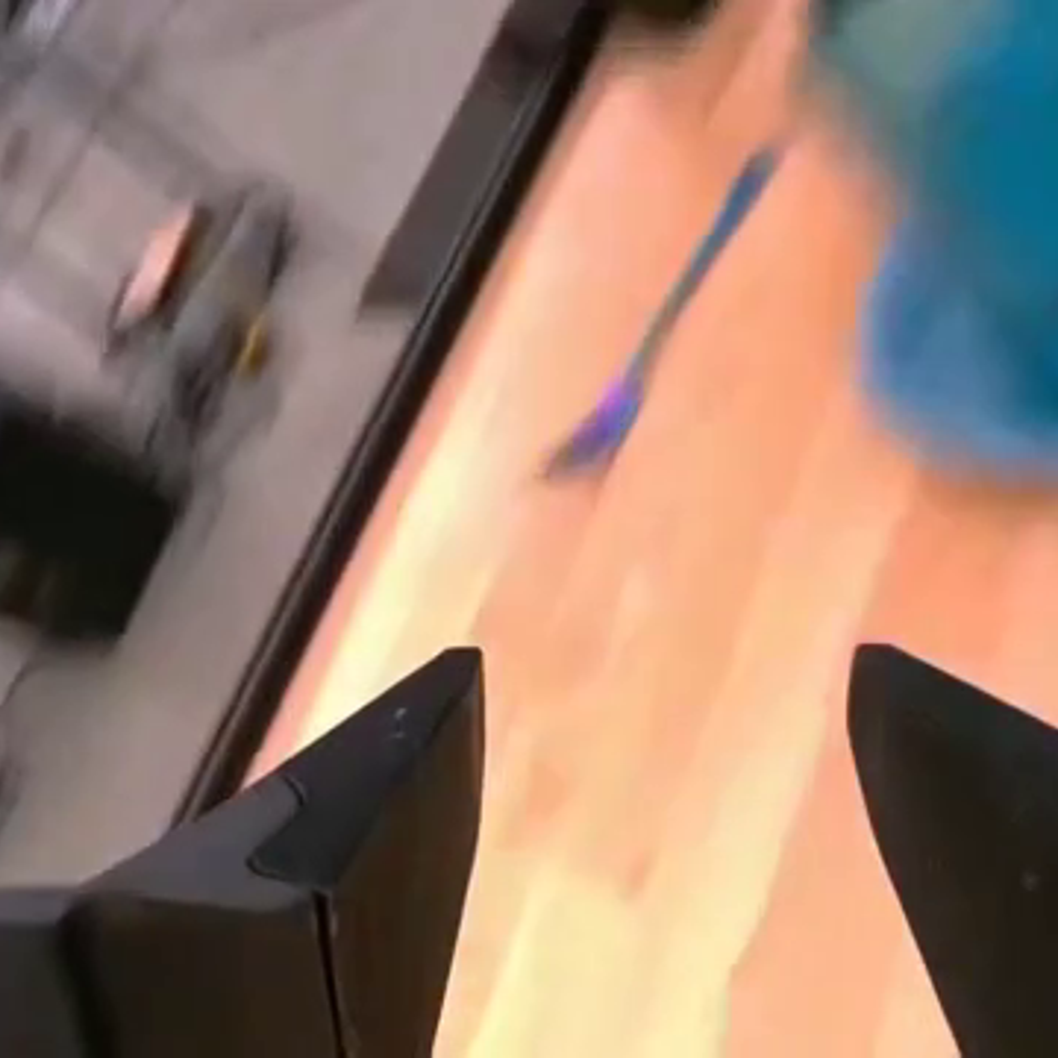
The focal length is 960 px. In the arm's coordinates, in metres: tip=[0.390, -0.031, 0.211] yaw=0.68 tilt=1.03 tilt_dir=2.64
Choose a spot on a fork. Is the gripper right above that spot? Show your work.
Fork: pixel (662, 310)
Going straight down, the gripper lands at: (1032, 961)
Offset right in the picture ≈ -0.100 m
Offset up in the picture ≈ 0.309 m
Picture right, in the arm's axes = (cos(yaw), sin(yaw)) = (cos(0.68), sin(0.68)) = (0.778, 0.629)
Picture up, in the arm's axes = (-sin(yaw), cos(yaw)) = (-0.629, 0.778)
Move = offset right × picture right + offset up × picture up = -0.100 × (0.778, 0.629) + 0.309 × (-0.629, 0.778) = (-0.272, 0.178) m
New position = tip + move = (0.390, -0.031) + (-0.272, 0.178) = (0.118, 0.147) m
Length of the move = √((-0.272)² + 0.178²) = 0.325 m
Lined up (within 0.02 m)? 0.325 ≥ 0.02, so no
